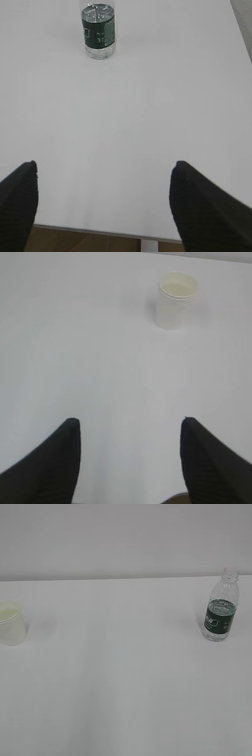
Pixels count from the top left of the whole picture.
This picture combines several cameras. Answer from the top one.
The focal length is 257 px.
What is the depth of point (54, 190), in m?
0.343
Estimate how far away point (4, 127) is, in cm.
40.8
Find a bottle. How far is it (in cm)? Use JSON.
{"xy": [99, 31], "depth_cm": 44.2}
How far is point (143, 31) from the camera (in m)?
0.541
